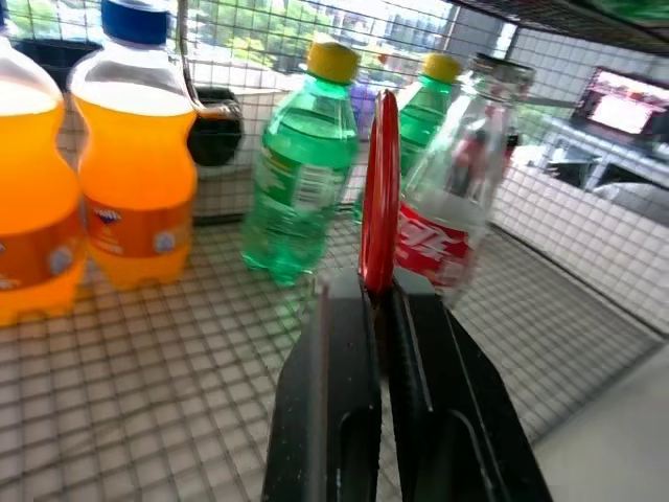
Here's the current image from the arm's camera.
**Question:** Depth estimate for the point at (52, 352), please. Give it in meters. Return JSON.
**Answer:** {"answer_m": 0.210}

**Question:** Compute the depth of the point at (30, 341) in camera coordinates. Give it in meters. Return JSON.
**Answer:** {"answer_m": 0.212}

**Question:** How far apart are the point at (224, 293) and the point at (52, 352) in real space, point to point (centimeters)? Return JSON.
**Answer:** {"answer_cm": 10.1}

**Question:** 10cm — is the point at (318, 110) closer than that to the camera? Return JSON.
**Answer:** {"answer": false}

